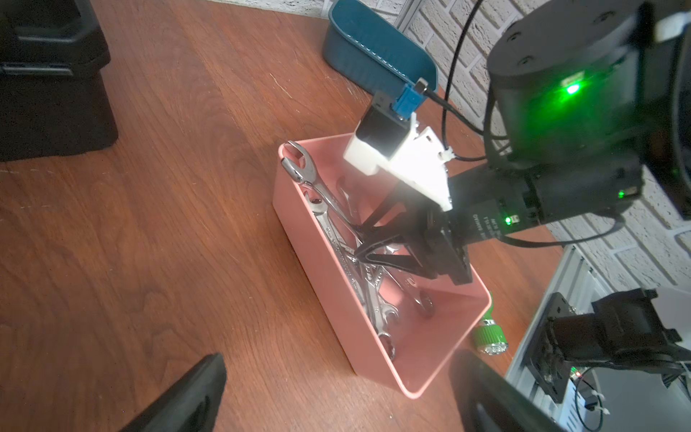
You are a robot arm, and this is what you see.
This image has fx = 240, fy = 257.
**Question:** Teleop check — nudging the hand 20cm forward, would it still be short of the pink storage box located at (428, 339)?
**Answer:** nope

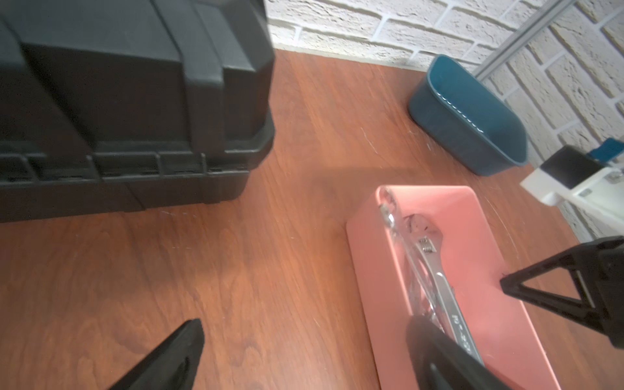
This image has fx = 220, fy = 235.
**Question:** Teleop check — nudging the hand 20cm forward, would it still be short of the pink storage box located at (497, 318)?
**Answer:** nope

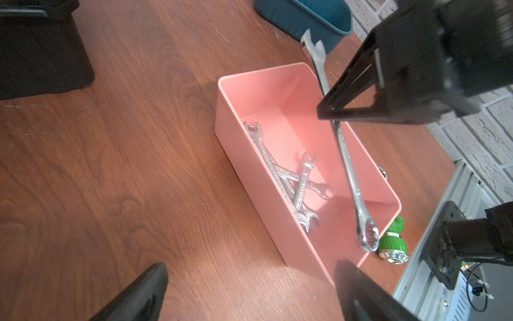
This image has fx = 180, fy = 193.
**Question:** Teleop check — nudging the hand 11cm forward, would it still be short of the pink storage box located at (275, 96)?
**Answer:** yep

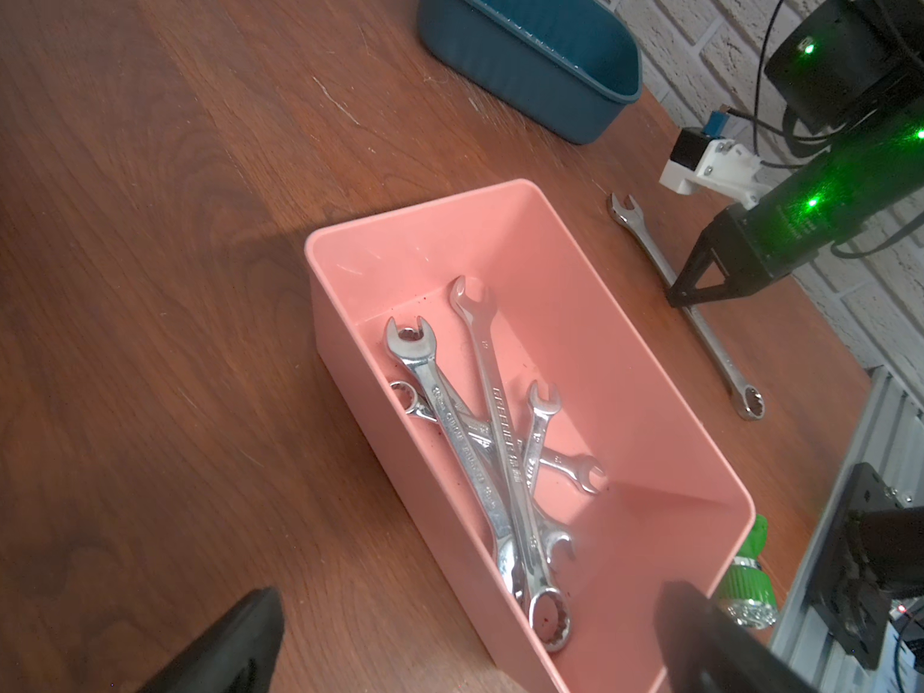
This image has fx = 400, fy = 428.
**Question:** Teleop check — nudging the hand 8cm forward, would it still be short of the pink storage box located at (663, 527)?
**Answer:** yep

